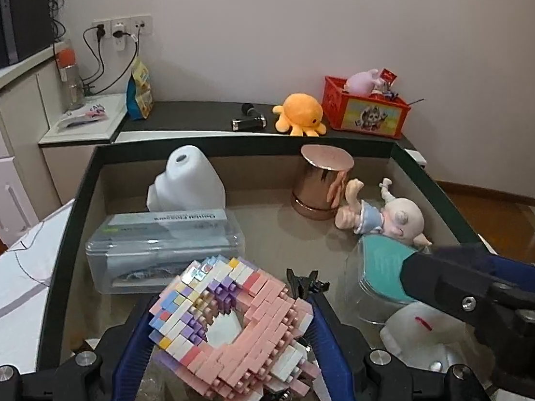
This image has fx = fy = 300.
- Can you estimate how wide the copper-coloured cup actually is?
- 3.9 cm wide.
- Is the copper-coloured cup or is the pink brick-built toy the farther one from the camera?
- That's the copper-coloured cup.
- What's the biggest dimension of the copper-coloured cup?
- Best guess, 6.3 cm.
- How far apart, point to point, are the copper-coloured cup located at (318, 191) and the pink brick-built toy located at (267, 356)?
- Roughly 16.6 cm in a straight line.
